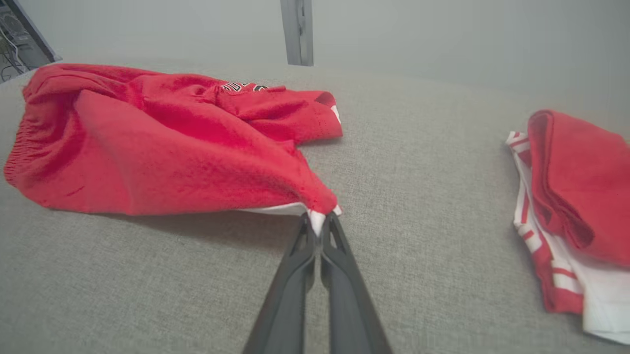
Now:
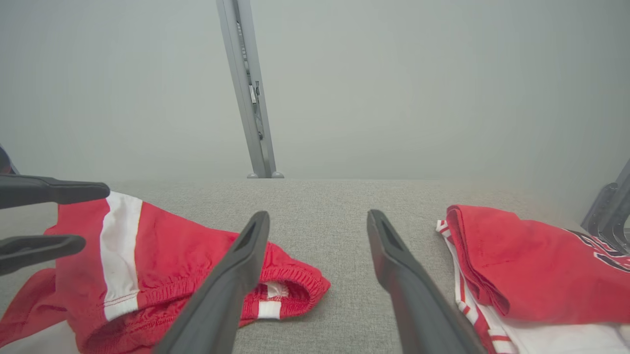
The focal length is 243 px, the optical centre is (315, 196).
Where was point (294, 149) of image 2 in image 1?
[337, 39]
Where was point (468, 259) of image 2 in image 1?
[546, 178]
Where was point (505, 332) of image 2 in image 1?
[571, 268]
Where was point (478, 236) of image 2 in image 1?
[567, 153]
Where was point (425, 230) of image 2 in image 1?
[490, 142]
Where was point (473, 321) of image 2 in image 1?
[534, 249]
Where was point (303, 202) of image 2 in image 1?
[342, 93]
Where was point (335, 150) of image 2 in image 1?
[388, 45]
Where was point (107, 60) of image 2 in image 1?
out of view
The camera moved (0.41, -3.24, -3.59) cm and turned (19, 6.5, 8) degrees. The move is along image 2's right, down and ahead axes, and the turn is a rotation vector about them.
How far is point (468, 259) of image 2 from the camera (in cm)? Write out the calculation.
In image 1: (546, 178)
Lens distortion: too large to triangulate
Estimated depth: about 21.0 cm
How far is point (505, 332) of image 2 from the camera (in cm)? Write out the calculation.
In image 1: (571, 268)
Lens distortion: too large to triangulate
Estimated depth: about 16.7 cm
